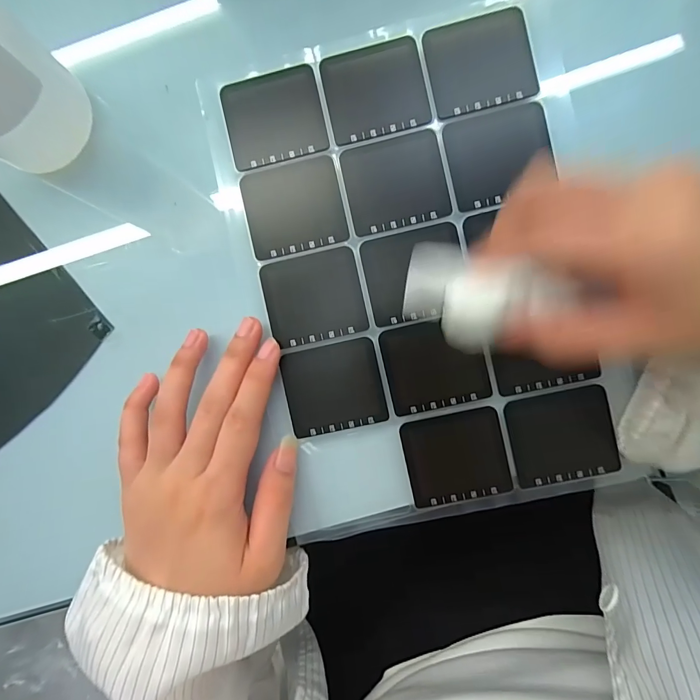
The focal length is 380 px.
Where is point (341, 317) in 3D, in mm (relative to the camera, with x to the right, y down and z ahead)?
(-5, -19, 220)

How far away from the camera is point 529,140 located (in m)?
0.210

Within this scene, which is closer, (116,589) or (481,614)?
(116,589)

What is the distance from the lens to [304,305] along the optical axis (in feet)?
0.725

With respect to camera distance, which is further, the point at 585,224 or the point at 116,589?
the point at 116,589

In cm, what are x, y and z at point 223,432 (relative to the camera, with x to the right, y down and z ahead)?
(-6.6, 4.3, 19.9)

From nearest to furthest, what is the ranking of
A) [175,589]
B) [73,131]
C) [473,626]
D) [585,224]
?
[585,224] < [175,589] < [73,131] < [473,626]

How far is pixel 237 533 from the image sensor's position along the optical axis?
0.194m

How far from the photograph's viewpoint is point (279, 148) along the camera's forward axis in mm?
220

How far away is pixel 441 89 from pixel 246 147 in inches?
4.53

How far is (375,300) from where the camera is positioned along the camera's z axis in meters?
0.218

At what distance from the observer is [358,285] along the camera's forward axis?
0.219 metres

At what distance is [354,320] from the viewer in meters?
0.219

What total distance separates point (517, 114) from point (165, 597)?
1.019ft

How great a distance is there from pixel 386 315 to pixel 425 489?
102 mm

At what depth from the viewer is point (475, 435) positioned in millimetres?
217

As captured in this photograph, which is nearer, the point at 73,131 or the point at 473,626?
the point at 73,131

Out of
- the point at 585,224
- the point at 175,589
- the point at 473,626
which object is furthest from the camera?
the point at 473,626

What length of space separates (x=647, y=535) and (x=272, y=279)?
340 millimetres

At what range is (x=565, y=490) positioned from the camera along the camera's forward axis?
0.211m

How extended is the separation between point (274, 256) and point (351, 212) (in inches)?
2.03

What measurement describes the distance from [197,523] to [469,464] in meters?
0.147

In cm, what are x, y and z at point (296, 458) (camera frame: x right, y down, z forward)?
(-3.1, 6.2, 21.8)
